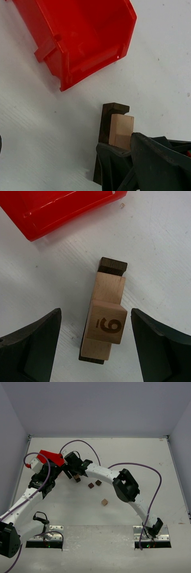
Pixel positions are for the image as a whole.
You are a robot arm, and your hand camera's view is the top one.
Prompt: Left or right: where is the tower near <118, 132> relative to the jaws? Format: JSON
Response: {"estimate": "right"}

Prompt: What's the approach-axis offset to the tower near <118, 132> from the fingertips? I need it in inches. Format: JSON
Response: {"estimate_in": 3.8}

